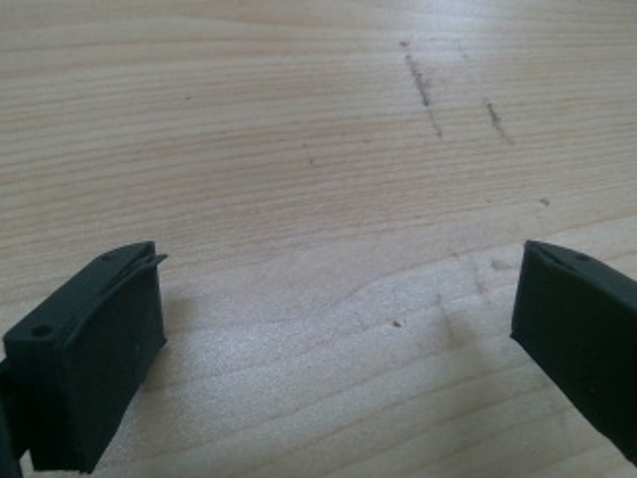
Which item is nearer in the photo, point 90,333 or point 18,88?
point 90,333

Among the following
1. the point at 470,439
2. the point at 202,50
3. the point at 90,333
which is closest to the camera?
the point at 90,333

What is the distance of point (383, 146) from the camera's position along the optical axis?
5.29 inches

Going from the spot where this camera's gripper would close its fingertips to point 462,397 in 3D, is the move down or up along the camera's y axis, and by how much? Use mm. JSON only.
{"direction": "down", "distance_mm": 30}

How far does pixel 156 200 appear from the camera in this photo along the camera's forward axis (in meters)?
0.118

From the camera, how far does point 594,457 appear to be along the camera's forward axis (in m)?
0.103

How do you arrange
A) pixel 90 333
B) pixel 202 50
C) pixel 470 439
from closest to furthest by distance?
1. pixel 90 333
2. pixel 470 439
3. pixel 202 50

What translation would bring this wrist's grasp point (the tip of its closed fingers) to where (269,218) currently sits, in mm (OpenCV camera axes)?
(-16, -13, 6)

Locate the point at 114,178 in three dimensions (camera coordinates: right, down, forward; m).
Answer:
(-0.058, -0.017, 0.119)

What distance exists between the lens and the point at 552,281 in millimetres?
85

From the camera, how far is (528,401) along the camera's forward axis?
4.20 inches

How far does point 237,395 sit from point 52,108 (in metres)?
0.102

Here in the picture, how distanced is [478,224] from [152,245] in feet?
0.293

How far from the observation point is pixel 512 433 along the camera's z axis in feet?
0.338

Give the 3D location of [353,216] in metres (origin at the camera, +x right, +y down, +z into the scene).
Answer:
(0.010, -0.006, 0.123)

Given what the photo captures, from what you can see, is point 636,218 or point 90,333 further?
point 636,218

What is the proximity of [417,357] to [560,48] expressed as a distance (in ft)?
0.425

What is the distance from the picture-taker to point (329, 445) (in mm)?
97

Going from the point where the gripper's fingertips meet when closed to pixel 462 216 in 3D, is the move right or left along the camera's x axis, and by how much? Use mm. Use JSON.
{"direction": "right", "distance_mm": 39}

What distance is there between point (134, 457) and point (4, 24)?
0.472ft

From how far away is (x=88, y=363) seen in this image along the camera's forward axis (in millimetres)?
63

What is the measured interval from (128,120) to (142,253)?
63 mm

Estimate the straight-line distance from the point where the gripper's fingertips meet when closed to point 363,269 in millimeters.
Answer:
9

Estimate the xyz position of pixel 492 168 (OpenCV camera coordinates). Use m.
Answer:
(0.053, -0.022, 0.135)

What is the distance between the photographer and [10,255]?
106 mm

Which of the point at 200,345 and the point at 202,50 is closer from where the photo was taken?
the point at 200,345

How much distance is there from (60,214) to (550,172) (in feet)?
0.473
